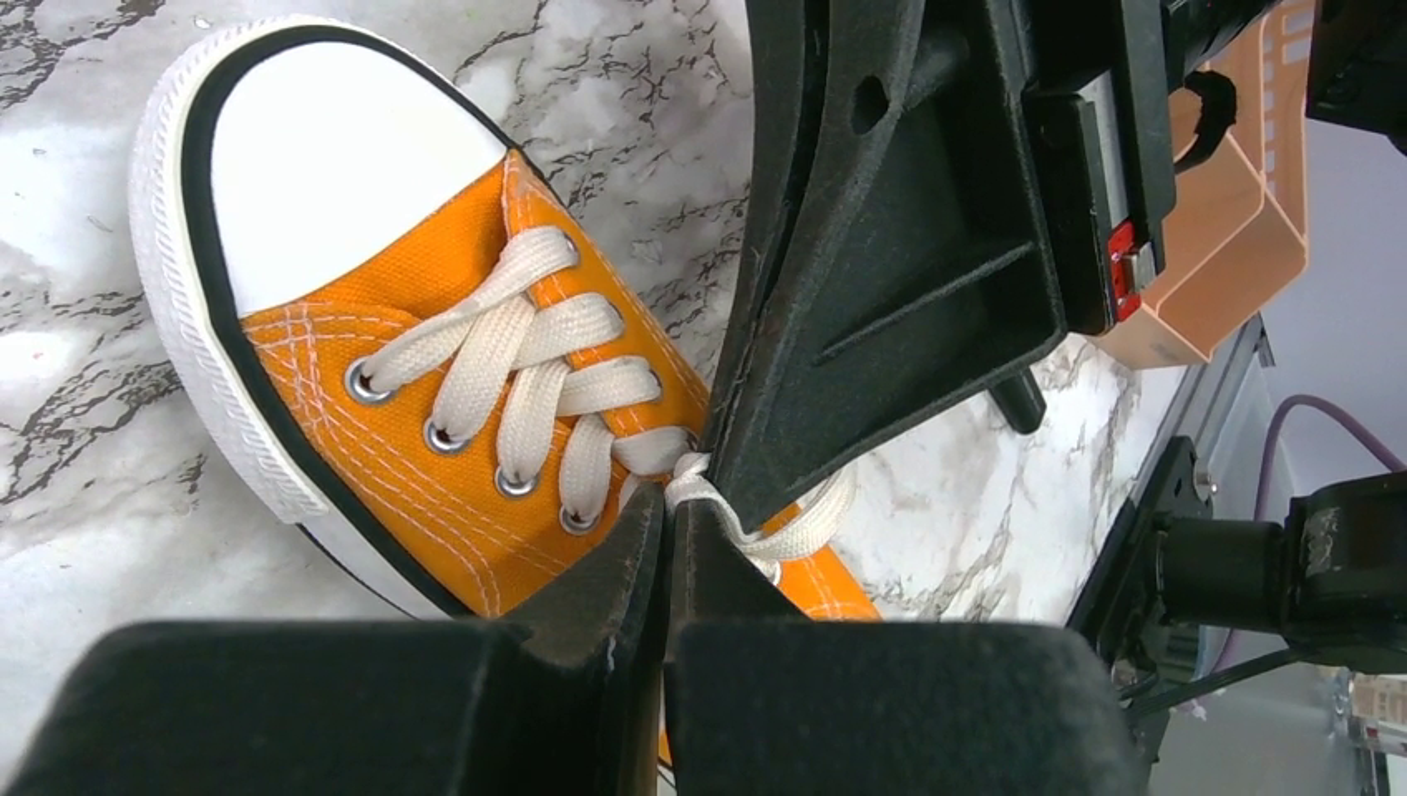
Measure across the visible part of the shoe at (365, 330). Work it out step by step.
Real span ≈ 8.1 cm
Edges: (219, 446), (547, 187)
Apparent span = sqrt((547 - 219)^2 + (446 - 187)^2) = 418 px
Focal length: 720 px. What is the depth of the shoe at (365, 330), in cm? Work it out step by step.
Depth = focal length * real span / apparent span = 720 * 8.1 / 418 = 14.0 cm
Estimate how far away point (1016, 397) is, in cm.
33.9
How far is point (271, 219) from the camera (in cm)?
12.5
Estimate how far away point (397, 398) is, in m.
0.14
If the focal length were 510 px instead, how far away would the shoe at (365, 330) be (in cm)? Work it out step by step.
Depth = focal length * real span / apparent span = 510 * 8.1 / 418 = 9.9 cm
